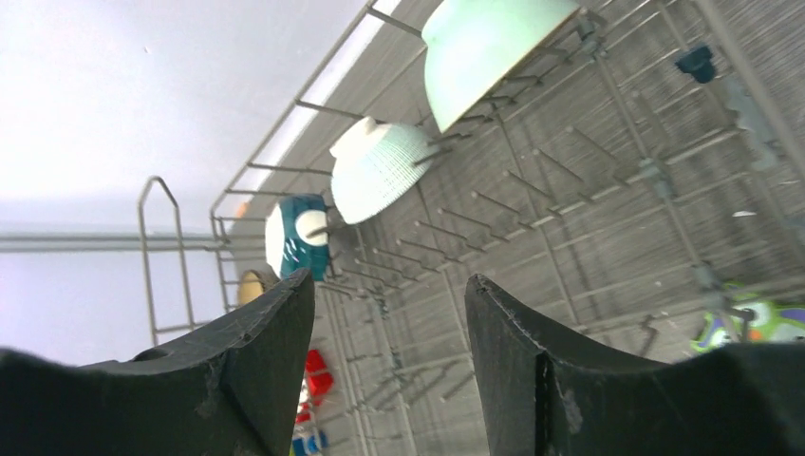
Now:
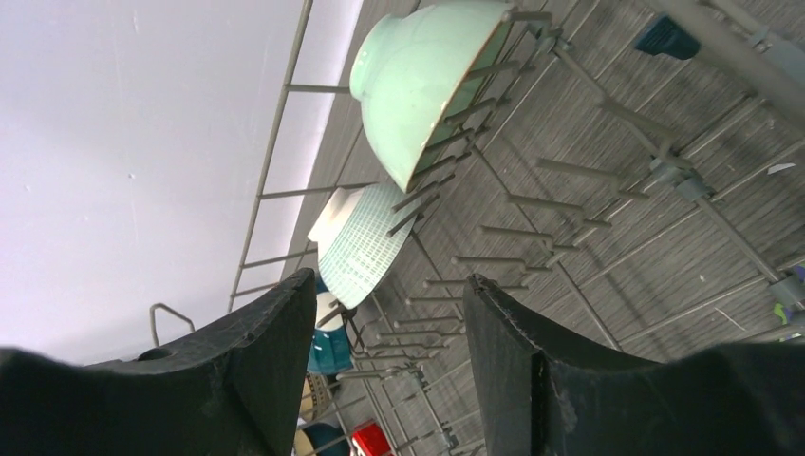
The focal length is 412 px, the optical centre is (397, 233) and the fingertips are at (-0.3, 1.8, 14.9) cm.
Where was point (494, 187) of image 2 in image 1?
[498, 157]
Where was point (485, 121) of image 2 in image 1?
[516, 95]
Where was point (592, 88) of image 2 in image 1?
[611, 95]
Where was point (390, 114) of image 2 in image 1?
[455, 64]
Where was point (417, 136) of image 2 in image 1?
[475, 87]
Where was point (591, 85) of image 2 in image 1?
[612, 92]
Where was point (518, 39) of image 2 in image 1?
[567, 34]
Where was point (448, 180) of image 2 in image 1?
[467, 137]
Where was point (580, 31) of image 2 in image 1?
[617, 46]
